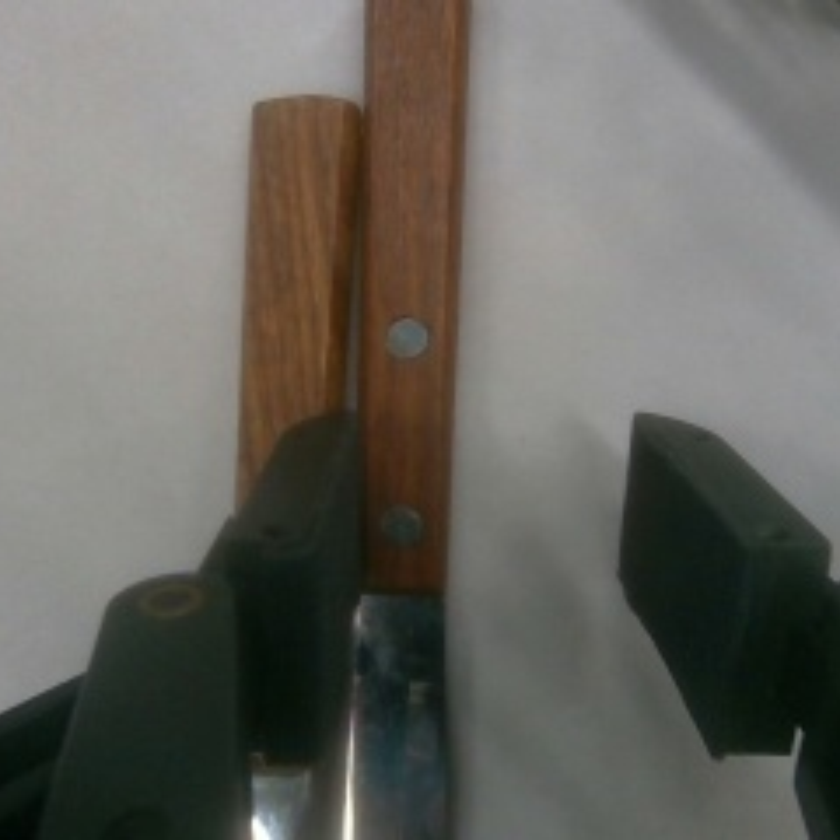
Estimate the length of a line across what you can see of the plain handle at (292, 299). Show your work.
Actual size ≈ 1.5 cm
Edge pixels: (246, 297), (348, 302)
Apparent size = √((348 - 246)² + (302 - 297)²) = 102 px
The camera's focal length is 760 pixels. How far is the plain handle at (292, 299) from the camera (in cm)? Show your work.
Distance = focal length × actual size / apparent size = 760 × 1.5 / 102 = 11.2 cm
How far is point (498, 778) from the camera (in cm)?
11.3
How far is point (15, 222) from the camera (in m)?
0.125
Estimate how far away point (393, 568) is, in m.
0.092
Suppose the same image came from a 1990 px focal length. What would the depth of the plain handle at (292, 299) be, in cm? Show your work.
Distance = focal length × actual size / apparent size = 1990 × 1.5 / 102 = 29.3 cm
